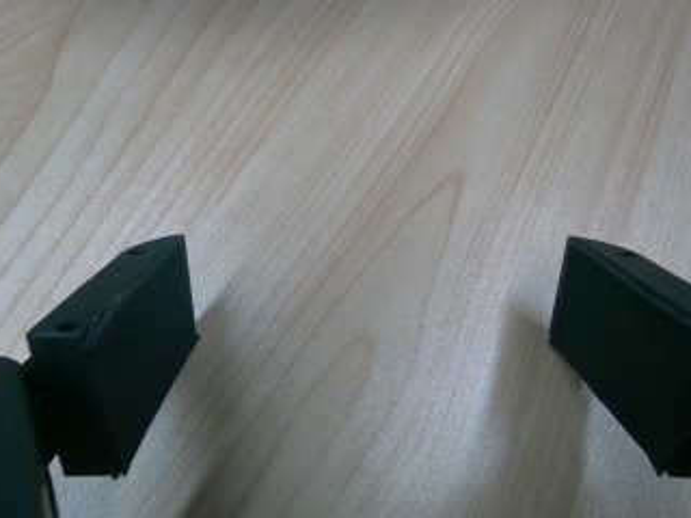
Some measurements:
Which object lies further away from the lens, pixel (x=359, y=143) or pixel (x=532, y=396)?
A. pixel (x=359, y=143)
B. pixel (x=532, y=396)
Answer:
A
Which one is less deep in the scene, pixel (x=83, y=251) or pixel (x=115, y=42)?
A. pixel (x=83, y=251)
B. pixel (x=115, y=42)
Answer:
A
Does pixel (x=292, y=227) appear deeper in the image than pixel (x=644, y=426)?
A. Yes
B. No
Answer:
A
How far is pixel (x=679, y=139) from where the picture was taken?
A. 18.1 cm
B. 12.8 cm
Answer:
B
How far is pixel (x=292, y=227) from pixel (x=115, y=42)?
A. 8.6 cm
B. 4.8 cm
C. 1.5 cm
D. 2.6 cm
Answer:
A
